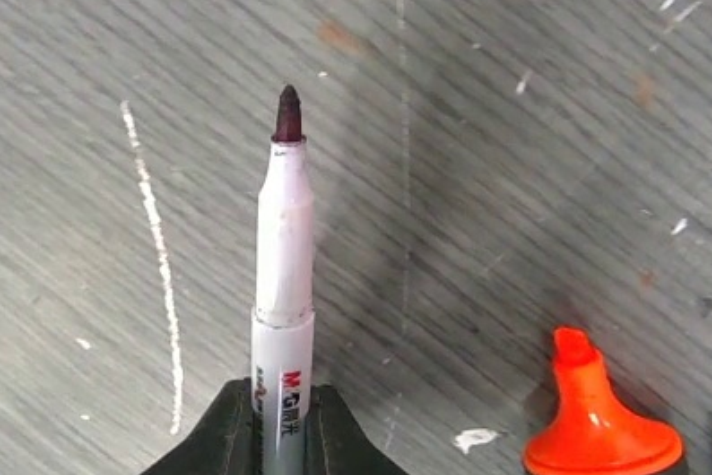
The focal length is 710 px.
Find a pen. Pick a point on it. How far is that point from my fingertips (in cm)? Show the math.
Where the fingertips would meet: pixel (281, 399), depth ≈ 14.9 cm
Pen: pixel (284, 305), depth ≈ 11.3 cm
Ahead = object depth − fingertip depth = 11.3 − 14.9 = -3.6 cm
Right of the fingertips ≈ 0.1 cm
Down from the fingertips ≈ -1.9 cm
Distance = √(ahead² + right² + down²) = √((-3.6)² + 0.1² + (-1.9)²) = 4.1 cm
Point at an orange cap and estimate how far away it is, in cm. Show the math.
Pixel: (598, 441)
Edge pixels: (561, 404), (679, 434)
Span in pixels = √((679 − 561)² + (434 − 404)²) = 122 px
True span ≈ 2.2 cm
Distance = focal length × true span ÷ span in pixels = 710 × 2.2 ÷ 122 = 12.8 cm
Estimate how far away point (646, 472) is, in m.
0.118
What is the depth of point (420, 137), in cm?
12.0
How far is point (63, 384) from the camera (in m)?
0.179
